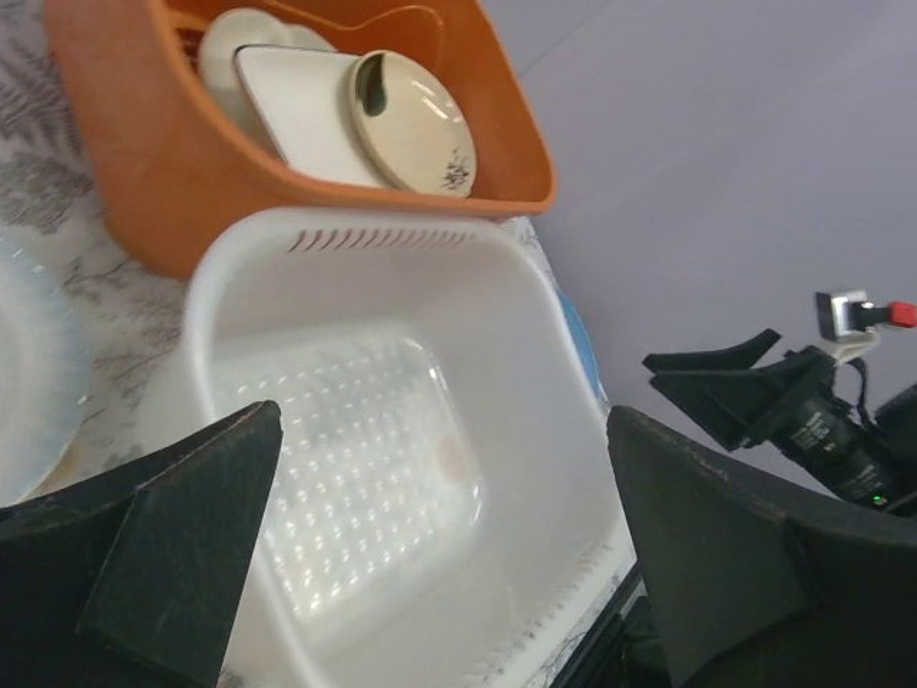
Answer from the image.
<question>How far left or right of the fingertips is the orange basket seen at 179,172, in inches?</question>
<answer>It's 6 in to the left.</answer>
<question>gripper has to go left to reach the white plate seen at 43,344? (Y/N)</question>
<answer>Y.</answer>
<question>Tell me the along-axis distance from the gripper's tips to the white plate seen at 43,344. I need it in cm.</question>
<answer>11 cm or so.</answer>
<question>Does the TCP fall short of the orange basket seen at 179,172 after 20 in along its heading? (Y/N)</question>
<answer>N.</answer>
